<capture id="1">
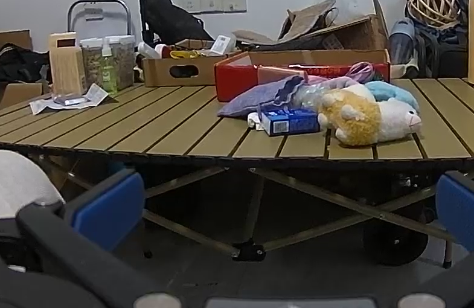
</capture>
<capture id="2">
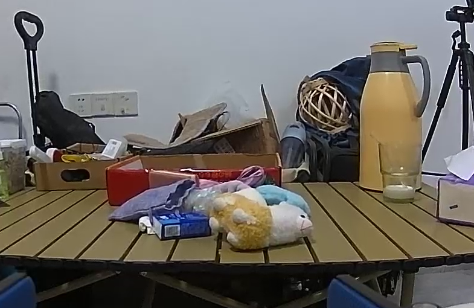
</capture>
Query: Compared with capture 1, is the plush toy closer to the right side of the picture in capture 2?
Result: no
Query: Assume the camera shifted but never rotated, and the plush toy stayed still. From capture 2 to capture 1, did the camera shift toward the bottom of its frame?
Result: yes
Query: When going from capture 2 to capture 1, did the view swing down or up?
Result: down
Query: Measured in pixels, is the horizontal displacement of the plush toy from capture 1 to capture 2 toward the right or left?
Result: left
